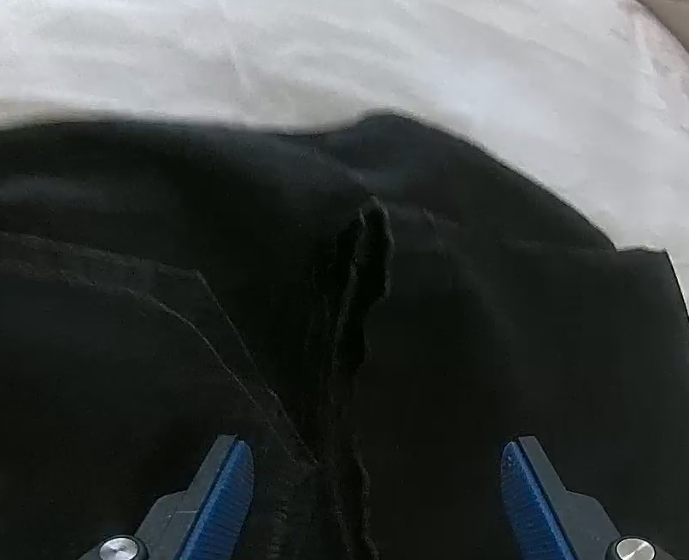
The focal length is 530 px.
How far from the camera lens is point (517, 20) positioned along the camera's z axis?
41.3 centimetres

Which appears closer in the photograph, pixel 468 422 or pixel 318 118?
pixel 468 422

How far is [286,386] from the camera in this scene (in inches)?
5.88

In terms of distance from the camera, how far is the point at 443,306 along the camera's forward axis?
167mm

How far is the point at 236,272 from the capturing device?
153 mm

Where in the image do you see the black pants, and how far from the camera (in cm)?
(67, 361), 12.3 cm

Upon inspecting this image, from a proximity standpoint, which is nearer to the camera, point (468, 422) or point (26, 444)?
point (26, 444)

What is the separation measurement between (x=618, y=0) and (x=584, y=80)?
0.486 m

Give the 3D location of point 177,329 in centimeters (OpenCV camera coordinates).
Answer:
(-4.6, 1.3, 14.0)

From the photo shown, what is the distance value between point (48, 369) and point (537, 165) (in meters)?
0.305

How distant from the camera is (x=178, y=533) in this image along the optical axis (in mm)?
74

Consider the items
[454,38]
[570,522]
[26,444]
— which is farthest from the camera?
[454,38]

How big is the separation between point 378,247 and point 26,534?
0.131m

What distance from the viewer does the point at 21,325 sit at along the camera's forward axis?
0.121 metres

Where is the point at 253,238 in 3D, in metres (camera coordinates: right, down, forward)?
(-0.027, -0.013, 0.156)

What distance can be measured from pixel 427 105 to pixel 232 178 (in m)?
0.165

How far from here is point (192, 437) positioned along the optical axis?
0.130 meters

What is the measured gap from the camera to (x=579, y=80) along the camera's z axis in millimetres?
440
